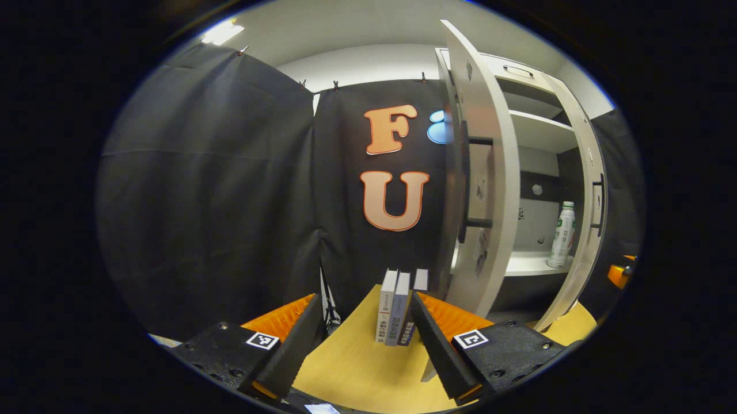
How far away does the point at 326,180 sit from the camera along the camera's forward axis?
93.4cm

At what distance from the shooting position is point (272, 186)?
703 mm

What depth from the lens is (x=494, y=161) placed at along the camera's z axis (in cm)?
14.3

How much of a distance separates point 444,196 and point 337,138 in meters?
0.664

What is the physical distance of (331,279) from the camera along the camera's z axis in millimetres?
976

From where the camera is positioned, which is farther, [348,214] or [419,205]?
[348,214]

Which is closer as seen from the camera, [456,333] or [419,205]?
[456,333]

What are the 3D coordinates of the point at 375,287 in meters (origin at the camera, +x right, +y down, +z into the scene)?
(0.039, 0.432, 0.841)

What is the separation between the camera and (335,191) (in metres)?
0.945

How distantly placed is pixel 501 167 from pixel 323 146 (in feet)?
3.126

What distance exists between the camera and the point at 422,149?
30.87 inches

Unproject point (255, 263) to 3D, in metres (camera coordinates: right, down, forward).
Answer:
(-0.444, 0.239, 0.606)

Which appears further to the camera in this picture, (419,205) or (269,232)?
(419,205)

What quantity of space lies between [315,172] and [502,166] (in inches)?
36.08

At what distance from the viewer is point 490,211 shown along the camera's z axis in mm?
156

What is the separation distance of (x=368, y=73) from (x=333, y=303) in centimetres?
169.0

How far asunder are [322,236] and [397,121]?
0.787 metres

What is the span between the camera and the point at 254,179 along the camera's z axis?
2.028ft

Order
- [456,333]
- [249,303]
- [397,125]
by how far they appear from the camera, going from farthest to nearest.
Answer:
[397,125]
[249,303]
[456,333]

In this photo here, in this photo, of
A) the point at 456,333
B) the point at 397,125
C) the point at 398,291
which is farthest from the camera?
the point at 397,125

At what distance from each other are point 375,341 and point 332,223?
673 mm

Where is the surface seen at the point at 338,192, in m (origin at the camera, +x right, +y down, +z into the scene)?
(-0.152, -0.108, 0.949)

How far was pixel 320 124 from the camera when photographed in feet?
3.083
